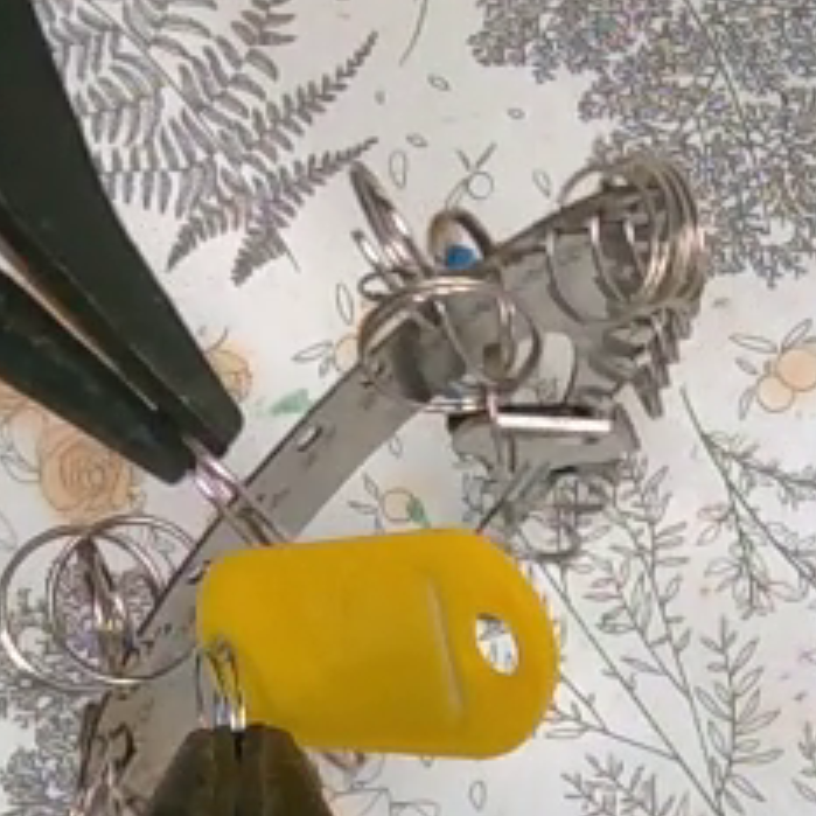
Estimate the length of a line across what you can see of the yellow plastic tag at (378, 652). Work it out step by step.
True span ≈ 2.2 cm
Endpoints: (378, 537), (378, 751)
Span in pixels = 751 - 537 = 214 px
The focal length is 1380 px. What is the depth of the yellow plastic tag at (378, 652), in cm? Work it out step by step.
Distance = focal length * true span / span in pixels = 1380 * 2.2 / 214 = 14.2 cm
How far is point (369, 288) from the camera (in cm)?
33.5
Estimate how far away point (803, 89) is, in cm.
31.0
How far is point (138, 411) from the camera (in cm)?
15.5
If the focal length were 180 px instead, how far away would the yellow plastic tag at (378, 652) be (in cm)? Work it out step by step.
Distance = focal length * true span / span in pixels = 180 * 2.2 / 214 = 1.9 cm
